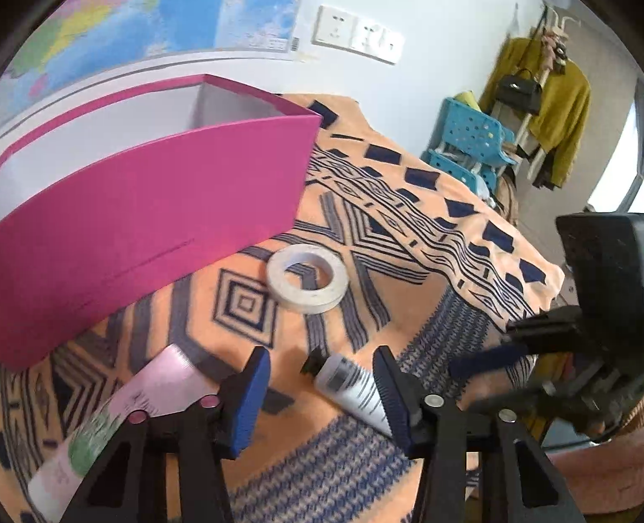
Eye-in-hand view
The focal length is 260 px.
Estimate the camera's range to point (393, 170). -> 14 inches
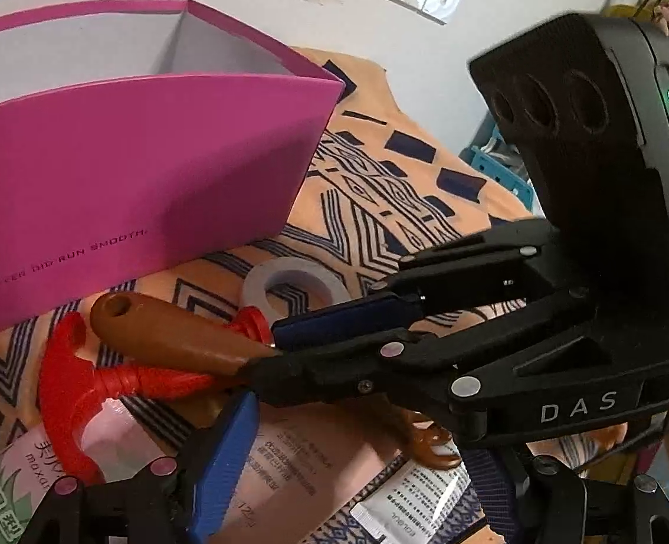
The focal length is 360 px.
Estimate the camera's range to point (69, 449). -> 3 inches
